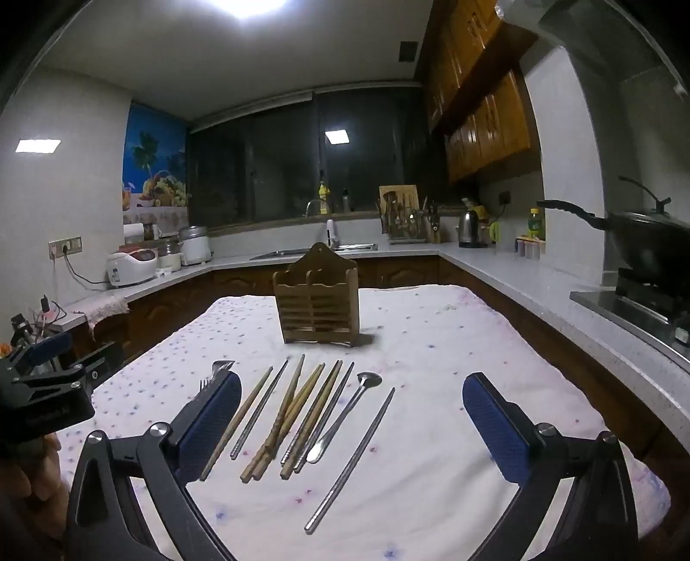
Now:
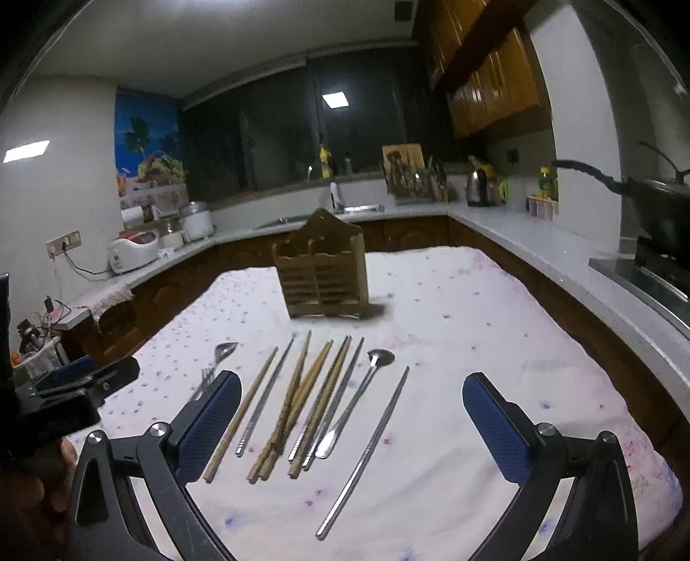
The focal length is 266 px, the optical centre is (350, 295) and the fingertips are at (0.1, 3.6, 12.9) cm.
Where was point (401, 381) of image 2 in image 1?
[387, 399]
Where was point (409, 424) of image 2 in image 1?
[392, 435]
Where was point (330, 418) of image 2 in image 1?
[321, 429]
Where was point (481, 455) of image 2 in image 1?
[458, 462]
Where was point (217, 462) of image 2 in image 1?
[212, 464]
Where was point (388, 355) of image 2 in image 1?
[375, 377]
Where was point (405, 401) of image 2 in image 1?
[390, 417]
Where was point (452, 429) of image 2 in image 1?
[432, 439]
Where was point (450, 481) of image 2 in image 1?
[429, 485]
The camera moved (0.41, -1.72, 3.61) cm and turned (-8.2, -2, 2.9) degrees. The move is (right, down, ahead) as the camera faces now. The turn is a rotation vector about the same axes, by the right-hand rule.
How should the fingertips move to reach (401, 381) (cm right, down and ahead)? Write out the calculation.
Match in image 1: (387, 399)
Lens distortion: too large to triangulate
Depth by eye ≈ 30.0 cm
Right of the camera ≈ 6.0 cm
Down from the camera ≈ 10.1 cm
From the fingertips = (right, down, depth) - fingertips = (6.0, 10.1, 30.0) - (0.1, 3.6, 12.9) = (5.9, 6.5, 17.1) cm
Would closing now pinch that exact spot? no
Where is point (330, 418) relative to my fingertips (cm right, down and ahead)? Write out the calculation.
Match in image 1: (321, 429)
Lens distortion: too large to triangulate
Depth by eye ≈ 26.1 cm
Right of the camera ≈ -2.0 cm
Down from the camera ≈ 13.1 cm
From the fingertips = (right, down, depth) - fingertips = (-2.0, 13.1, 26.1) - (0.1, 3.6, 12.9) = (-2.1, 9.5, 13.2) cm
Would closing now pinch that exact spot? no
